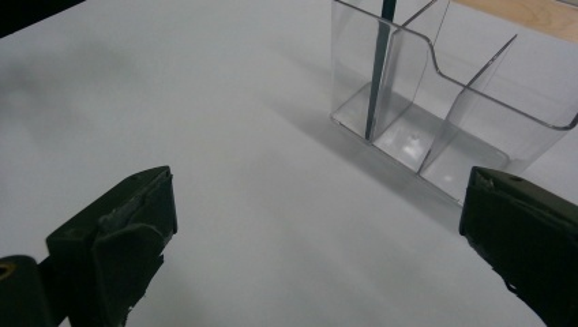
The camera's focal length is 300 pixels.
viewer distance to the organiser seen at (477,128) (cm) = 14.7
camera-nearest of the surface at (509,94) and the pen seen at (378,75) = pen seen at (378,75)
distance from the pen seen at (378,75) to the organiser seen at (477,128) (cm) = 5.9
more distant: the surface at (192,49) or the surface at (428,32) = surface at (192,49)
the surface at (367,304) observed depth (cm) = 17.0
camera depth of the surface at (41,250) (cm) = 20.9
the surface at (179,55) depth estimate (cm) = 31.1
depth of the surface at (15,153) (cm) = 26.1
